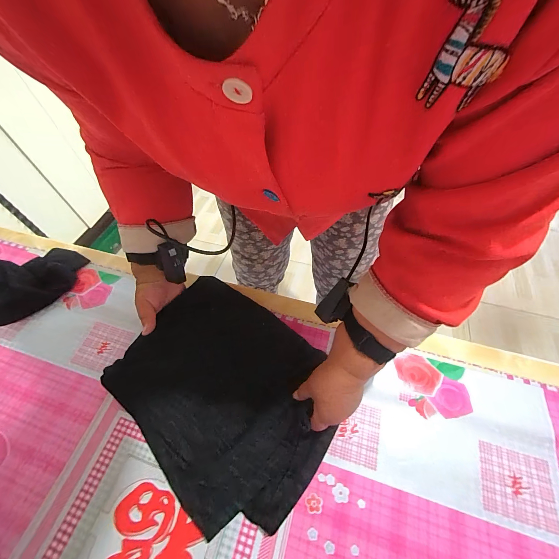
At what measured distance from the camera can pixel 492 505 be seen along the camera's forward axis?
360mm

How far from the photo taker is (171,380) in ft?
1.49

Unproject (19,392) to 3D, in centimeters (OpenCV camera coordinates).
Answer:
(-47.6, 20.8, 47.8)

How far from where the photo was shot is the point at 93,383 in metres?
0.48

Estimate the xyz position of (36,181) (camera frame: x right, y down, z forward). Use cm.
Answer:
(-99.5, -40.1, 106.7)

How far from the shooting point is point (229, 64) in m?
0.14

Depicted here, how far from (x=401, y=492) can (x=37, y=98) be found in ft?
5.29

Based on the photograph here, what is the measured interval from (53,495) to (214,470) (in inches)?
9.43

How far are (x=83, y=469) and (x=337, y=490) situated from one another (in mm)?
389

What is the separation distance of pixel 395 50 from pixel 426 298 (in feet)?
0.70

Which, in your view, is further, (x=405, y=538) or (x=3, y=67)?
(x=3, y=67)

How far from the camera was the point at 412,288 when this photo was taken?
0.27 m

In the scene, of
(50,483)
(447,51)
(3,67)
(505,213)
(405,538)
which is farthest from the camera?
(3,67)

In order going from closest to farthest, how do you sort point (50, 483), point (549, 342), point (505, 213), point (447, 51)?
point (447, 51)
point (505, 213)
point (50, 483)
point (549, 342)

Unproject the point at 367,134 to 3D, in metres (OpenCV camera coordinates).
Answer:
(0.062, -0.103, 0.185)

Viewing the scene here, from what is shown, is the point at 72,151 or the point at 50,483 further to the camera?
the point at 72,151

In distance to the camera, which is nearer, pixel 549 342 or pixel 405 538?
pixel 405 538

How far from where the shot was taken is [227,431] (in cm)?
41.1

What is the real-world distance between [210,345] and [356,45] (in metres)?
0.45

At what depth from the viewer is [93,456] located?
414 mm

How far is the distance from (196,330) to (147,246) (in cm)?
17.0

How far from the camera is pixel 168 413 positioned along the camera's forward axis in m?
0.43

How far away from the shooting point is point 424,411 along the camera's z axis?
1.402ft
